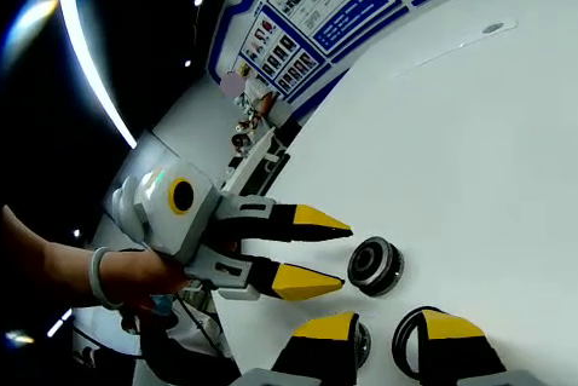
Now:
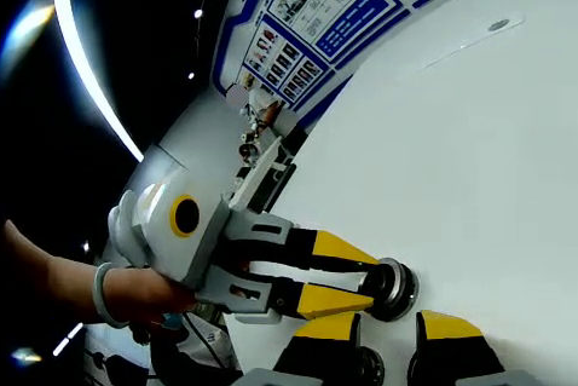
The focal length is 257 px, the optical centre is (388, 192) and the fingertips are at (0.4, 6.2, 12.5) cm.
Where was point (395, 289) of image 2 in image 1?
[382, 267]
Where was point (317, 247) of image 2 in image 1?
[297, 217]
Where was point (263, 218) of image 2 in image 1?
[250, 199]
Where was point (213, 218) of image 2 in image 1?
[205, 201]
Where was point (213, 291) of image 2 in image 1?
[200, 267]
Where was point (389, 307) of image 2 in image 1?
[374, 282]
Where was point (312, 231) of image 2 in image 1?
[292, 205]
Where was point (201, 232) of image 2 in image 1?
[194, 212]
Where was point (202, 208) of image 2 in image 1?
[196, 191]
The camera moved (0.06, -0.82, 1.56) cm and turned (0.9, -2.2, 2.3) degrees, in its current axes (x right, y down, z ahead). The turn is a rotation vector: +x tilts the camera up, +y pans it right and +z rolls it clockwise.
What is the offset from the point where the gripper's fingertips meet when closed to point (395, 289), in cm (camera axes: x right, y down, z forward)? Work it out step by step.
In image 1: (382, 267)
Lens distortion: too large to triangulate
Depth by eye ~ 15.3 cm
Right of the camera ~ 0.5 cm
Down from the camera ~ 6.1 cm
From the fingertips = (right, down, depth) - fingertips = (0.5, 6.1, 15.3) - (0.4, 6.2, 12.5) = (0.1, -0.1, 2.8) cm
Would closing now pinch that exact spot? no
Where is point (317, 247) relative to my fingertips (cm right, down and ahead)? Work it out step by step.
In image 1: (297, 217)
Lens distortion: too large to triangulate
Depth by eye ~ 16.8 cm
Right of the camera ~ -4.8 cm
Down from the camera ~ 3.7 cm
From the fingertips = (right, down, depth) - fingertips = (-4.8, 3.7, 16.8) - (0.4, 6.2, 12.5) = (-5.2, -2.5, 4.3) cm
Would closing now pinch that exact spot? no
